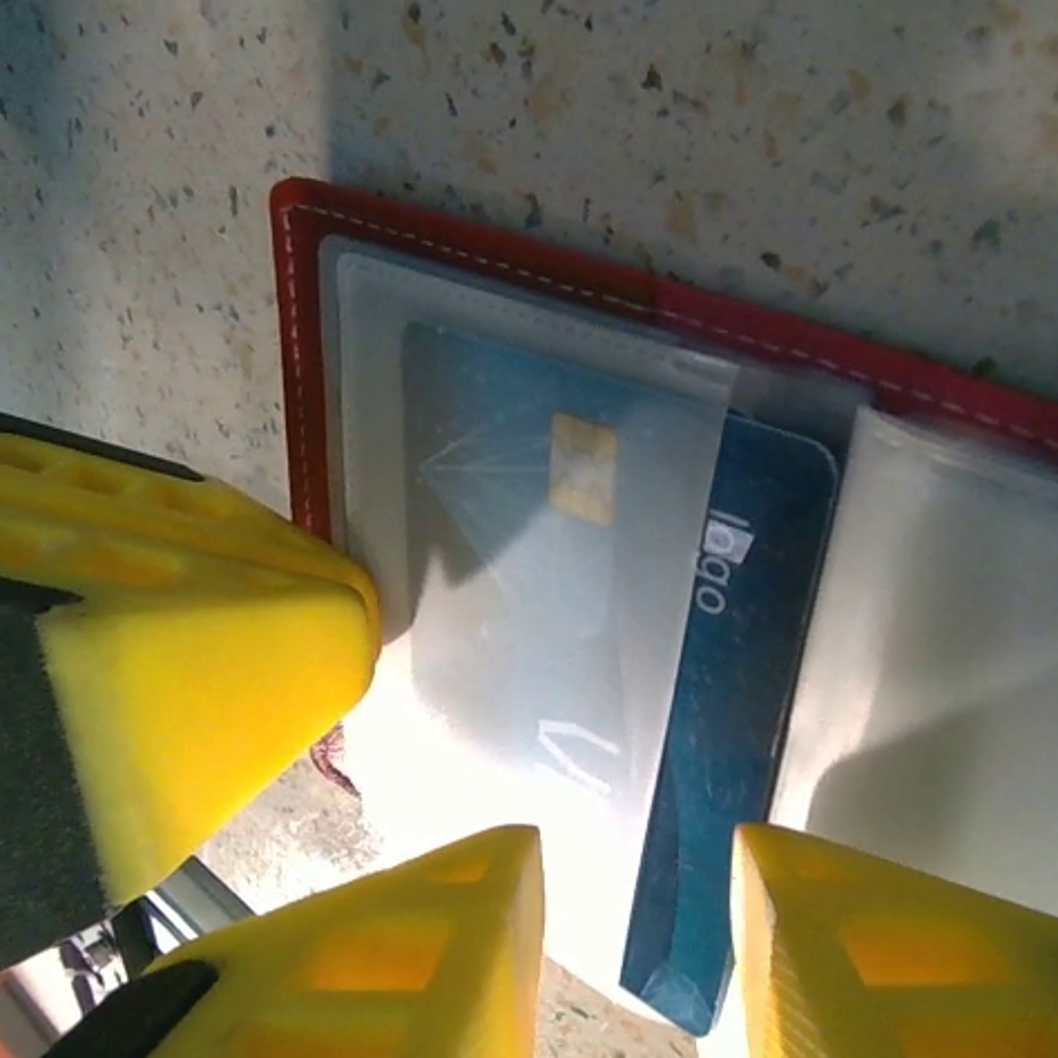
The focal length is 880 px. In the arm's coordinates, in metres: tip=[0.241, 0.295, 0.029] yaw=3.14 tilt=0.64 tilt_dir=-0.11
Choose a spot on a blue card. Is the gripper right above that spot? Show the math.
Blue card: pixel (744, 672)
Where the gripper would land: (691, 814)
Offset right in the picture ≈ 0.005 m
Offset up in the picture ≈ 0.020 m
Picture right, in the arm's axes = (cos(yaw), sin(yaw)) = (cos(3.14), sin(3.14)) = (-1.000, 0.002)
Picture up, in the arm's axes = (-sin(yaw), cos(yaw)) = (-0.002, -1.000)
Move = offset right · picture right + offset up · picture up = 0.005 · (-1.000, 0.002) + 0.020 · (-0.002, -1.000) = (-0.005, -0.020) m
New position = tip + move = (0.241, 0.295) + (-0.005, -0.020) = (0.236, 0.275) m
Length of the move = √((-0.005)² + (-0.020)²) = 0.021 m
Lined up (within 0.02 m)? 0.021 ≥ 0.02, so no
